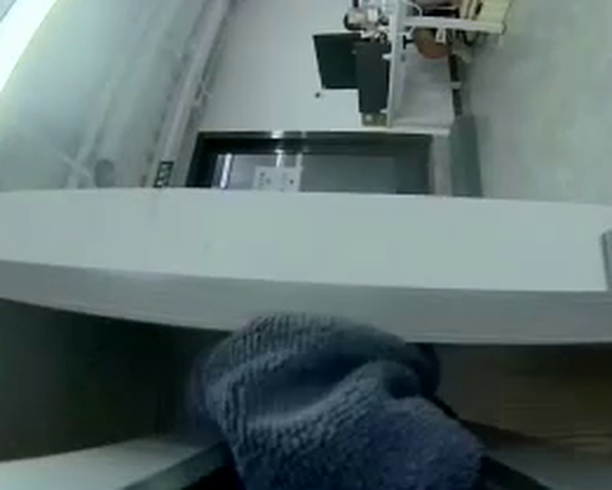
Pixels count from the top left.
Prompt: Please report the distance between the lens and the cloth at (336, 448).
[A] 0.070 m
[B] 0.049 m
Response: [A]

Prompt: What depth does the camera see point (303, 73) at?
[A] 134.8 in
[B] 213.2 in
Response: [A]

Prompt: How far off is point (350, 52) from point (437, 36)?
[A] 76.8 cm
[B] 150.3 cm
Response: [A]

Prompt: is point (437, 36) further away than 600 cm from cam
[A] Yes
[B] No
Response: [B]

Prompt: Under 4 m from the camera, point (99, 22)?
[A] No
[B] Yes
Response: [B]

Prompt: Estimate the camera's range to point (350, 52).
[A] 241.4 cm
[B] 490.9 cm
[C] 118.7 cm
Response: [A]

